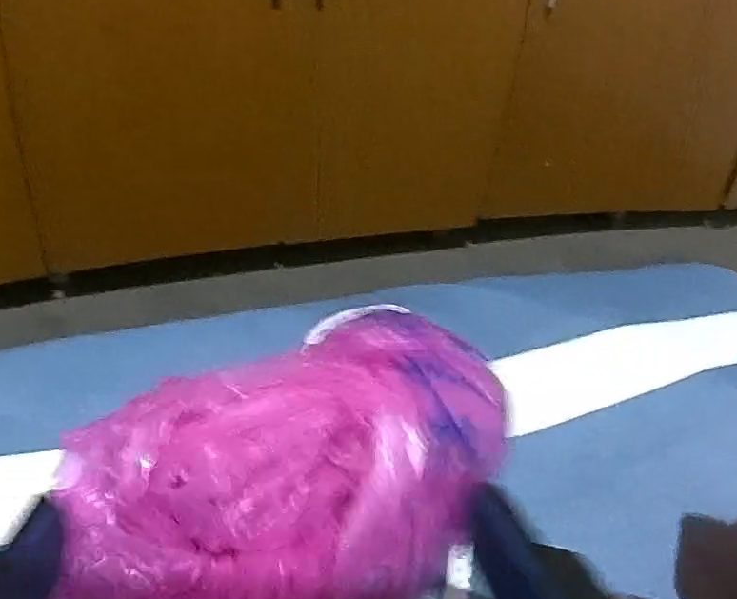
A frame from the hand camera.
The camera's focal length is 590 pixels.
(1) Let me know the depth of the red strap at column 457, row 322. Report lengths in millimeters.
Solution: Can't see any red strap
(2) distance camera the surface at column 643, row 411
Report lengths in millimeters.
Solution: Around 189 mm
